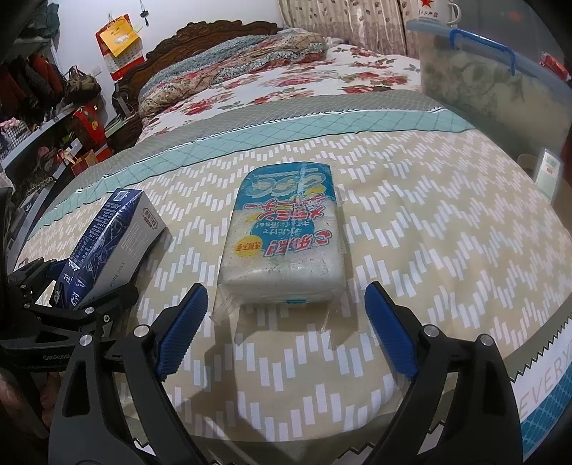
1. From the camera, how far is the spot at pixel (x=151, y=196) in cm? Number only.
22.7
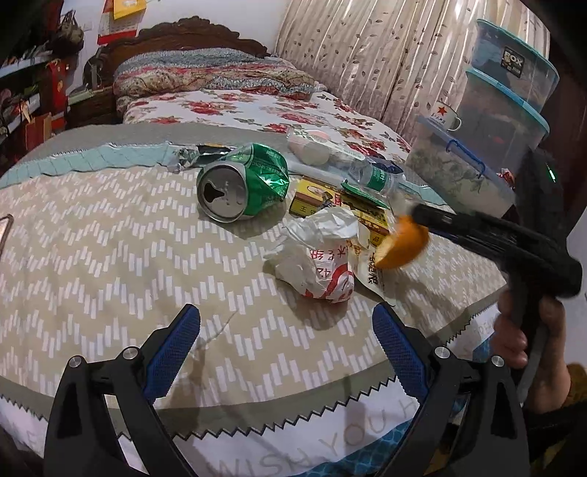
2. From the camera, how far is the spot at pixel (x=179, y=384) in cm? Number only.
10.9
